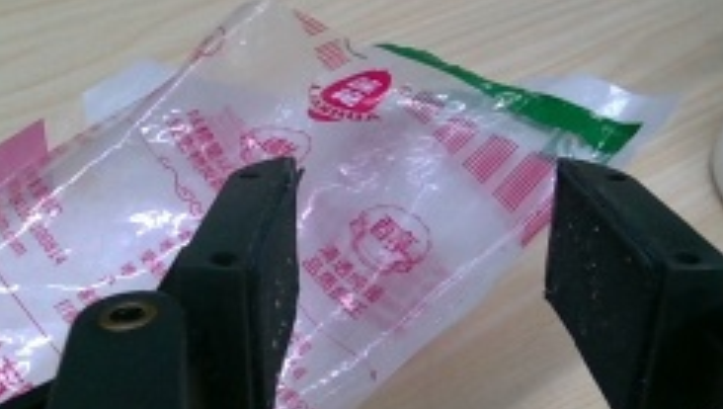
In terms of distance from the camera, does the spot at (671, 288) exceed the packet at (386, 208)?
No

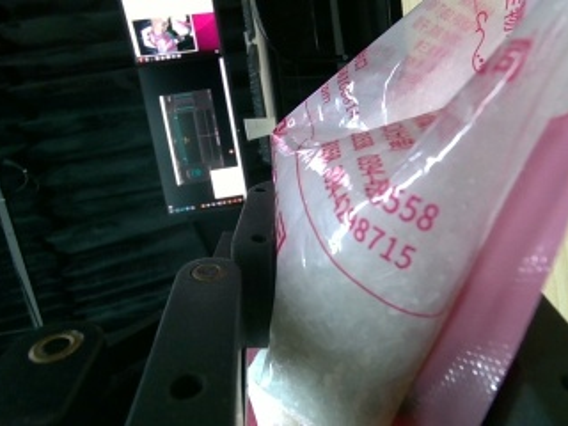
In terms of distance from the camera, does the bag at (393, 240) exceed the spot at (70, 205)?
No

